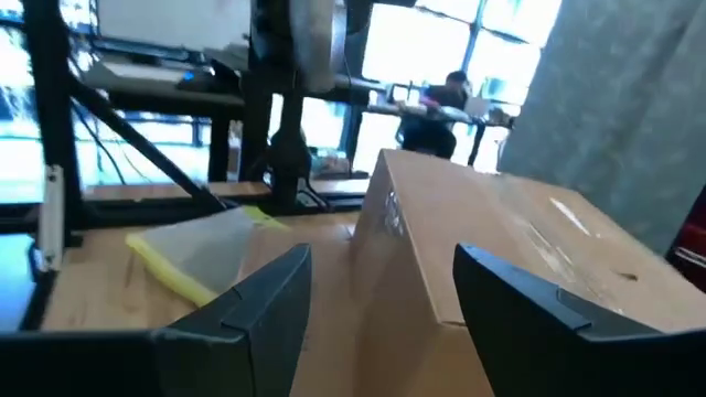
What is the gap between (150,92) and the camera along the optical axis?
0.811 metres

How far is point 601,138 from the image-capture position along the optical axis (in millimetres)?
1636

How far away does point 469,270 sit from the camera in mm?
94

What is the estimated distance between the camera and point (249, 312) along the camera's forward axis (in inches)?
2.49

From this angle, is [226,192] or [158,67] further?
[158,67]

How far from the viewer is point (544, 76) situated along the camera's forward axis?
6.202 ft

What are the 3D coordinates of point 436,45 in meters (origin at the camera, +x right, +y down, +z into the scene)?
(0.933, -1.696, 3.921)

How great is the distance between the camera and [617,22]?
1583 millimetres

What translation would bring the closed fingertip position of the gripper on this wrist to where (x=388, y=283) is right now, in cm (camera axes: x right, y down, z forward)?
(2.4, 6.2, 22.9)

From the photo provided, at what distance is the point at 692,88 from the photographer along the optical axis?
133.5 cm

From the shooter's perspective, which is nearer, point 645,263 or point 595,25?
point 645,263

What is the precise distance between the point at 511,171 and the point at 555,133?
12.68 inches

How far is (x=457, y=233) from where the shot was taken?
318 millimetres

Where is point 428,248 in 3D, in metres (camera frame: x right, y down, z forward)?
(0.061, 0.040, 0.286)

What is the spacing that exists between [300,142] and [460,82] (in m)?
2.823

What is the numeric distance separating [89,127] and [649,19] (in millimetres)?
2000

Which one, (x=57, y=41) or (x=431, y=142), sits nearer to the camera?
(x=57, y=41)

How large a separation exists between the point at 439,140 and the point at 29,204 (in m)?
3.437

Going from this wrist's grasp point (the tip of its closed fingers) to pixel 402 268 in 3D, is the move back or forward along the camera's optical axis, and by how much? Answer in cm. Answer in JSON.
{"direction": "forward", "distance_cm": 19.6}

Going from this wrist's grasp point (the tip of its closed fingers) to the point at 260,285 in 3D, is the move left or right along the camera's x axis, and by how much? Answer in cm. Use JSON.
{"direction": "left", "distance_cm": 3.0}

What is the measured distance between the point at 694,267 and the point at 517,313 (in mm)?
1916

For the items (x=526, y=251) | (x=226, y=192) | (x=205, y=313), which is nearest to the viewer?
(x=205, y=313)

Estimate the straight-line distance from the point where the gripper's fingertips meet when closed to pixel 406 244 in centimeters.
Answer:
19.9

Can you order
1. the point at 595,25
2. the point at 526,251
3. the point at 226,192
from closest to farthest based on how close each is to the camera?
the point at 526,251 < the point at 226,192 < the point at 595,25

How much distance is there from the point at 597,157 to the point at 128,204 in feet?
6.143

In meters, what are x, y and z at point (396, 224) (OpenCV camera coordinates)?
(0.042, 0.024, 0.338)

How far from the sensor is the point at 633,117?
153.8 cm
